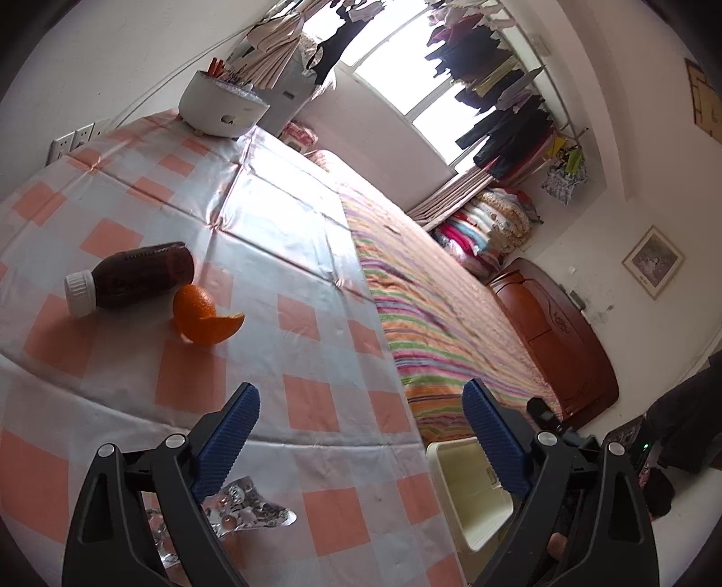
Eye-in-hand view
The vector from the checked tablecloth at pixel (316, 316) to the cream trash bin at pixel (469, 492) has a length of 436 mm.
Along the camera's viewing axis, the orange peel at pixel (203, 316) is 181 mm out.
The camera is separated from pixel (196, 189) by 325 mm.
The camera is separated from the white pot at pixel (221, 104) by 396 mm.
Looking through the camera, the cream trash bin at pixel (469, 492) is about 411 mm away.
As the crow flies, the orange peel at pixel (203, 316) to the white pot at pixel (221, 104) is 497 mm.
